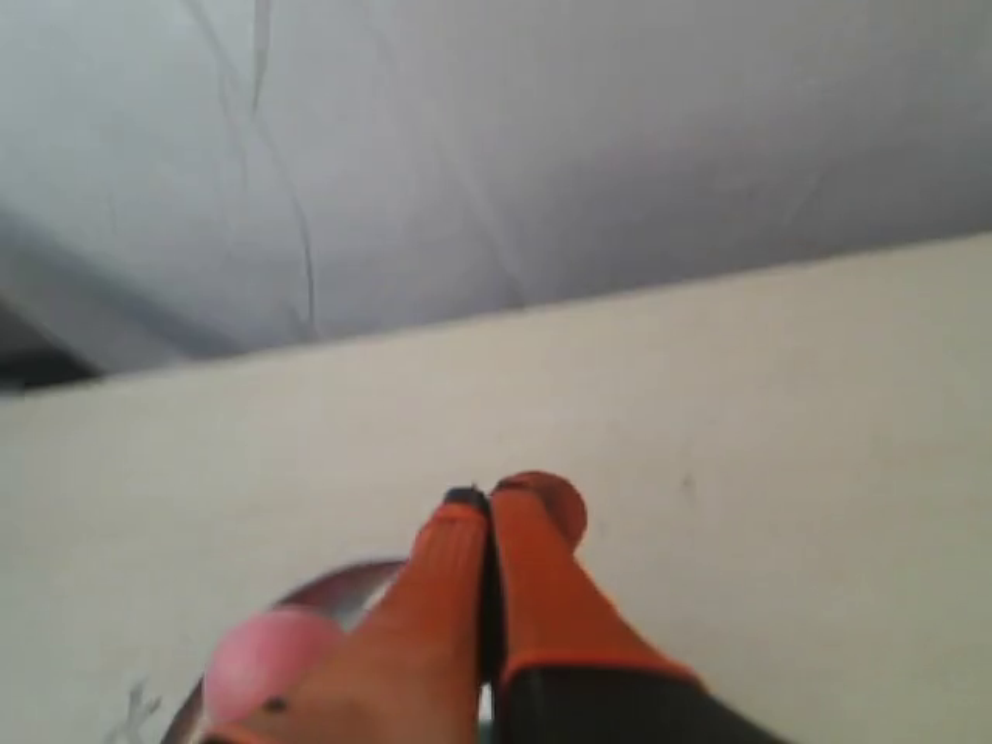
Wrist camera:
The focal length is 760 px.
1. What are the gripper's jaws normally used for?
They are used for grasping and holding objects.
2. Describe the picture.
A blurry view shows orange and black gripper jaws over a pale surface, with a rounded pink object by a dark curved rim at the lower left and a grey, creased backdrop behind.
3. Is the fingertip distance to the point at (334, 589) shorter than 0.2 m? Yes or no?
no
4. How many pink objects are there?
There is one pink object.
